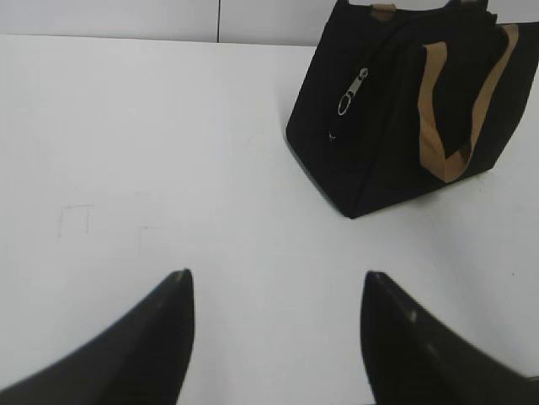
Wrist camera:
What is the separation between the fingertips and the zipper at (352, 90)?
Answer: 0.295m
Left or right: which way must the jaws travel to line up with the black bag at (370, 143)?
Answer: right
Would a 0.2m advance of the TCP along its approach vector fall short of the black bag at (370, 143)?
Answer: yes
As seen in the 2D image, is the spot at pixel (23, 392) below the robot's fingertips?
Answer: yes
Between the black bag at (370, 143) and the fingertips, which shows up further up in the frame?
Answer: the black bag at (370, 143)
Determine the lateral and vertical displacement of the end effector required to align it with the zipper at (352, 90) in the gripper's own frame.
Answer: 0.069m to the right; 0.026m up
